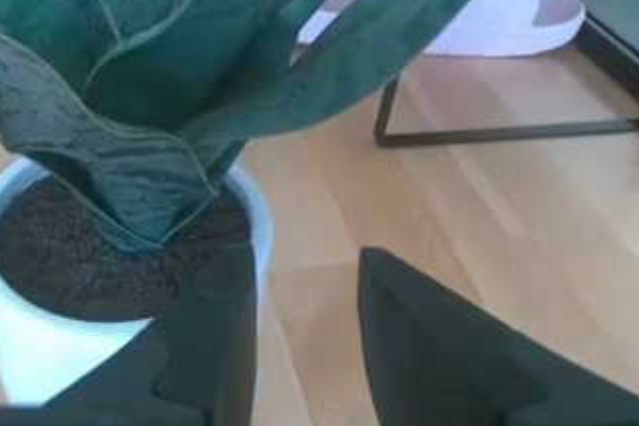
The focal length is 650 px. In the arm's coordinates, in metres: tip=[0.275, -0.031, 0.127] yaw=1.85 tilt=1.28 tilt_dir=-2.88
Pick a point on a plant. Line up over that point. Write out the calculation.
Plant: at (172, 62)
Spot straight below the gripper: below the picture
Gap right in the picture ≈ -0.028 m
Gap up in the picture ≈ 0.053 m
Picture right, in the arm's axes = (cos(yaw), sin(yaw)) = (cos(1.85), sin(1.85)) = (-0.276, 0.961)
Picture up, in the arm's axes = (-sin(yaw), cos(yaw)) = (-0.961, -0.276)
Move = gap right × picture right + gap up × picture up = -0.028 × (-0.276, 0.961) + 0.053 × (-0.961, -0.276) = (-0.043, -0.042) m
Target = tip + move = (0.275, -0.031) + (-0.043, -0.042) = (0.232, -0.073) m
Length of the move = √((-0.043)² + (-0.042)²) = 0.060 m
Already lined up (within 0.02 m)? 0.060 ≥ 0.02, so no
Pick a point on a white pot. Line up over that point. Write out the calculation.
White pot: at (48, 345)
Spot straight below the gripper: below the picture
Gap right in the picture ≈ -0.062 m
Gap up in the picture ≈ 0.043 m
Picture right, in the arm's axes = (cos(yaw), sin(yaw)) = (cos(1.85), sin(1.85)) = (-0.276, 0.961)
Picture up, in the arm's axes = (-sin(yaw), cos(yaw)) = (-0.961, -0.276)
Move = gap right × picture right + gap up × picture up = -0.062 × (-0.276, 0.961) + 0.043 × (-0.961, -0.276) = (-0.024, -0.071) m
Target = tip + move = (0.275, -0.031) + (-0.024, -0.071) = (0.251, -0.102) m
Length of the move = √((-0.024)² + (-0.071)²) = 0.075 m
Already lined up (within 0.02 m)? 0.075 ≥ 0.02, so no
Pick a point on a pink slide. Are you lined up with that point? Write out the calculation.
Pink slide: at (520, 16)
Spot straight below the gripper: below the picture
Gap right in the picture ≈ 0.188 m
Gap up in the picture ≈ 0.357 m
Picture right, in the arm's axes = (cos(yaw), sin(yaw)) = (cos(1.85), sin(1.85)) = (-0.276, 0.961)
Picture up, in the arm's axes = (-sin(yaw), cos(yaw)) = (-0.961, -0.276)
Move = gap right × picture right + gap up × picture up = 0.188 × (-0.276, 0.961) + 0.357 × (-0.961, -0.276) = (-0.395, 0.082) m
Target = tip + move = (0.275, -0.031) + (-0.395, 0.082) = (-0.120, 0.051) m
Length of the move = √((-0.395)² + 0.082²) = 0.403 m
Lined up (within 0.02 m)? 0.403 ≥ 0.02, so no
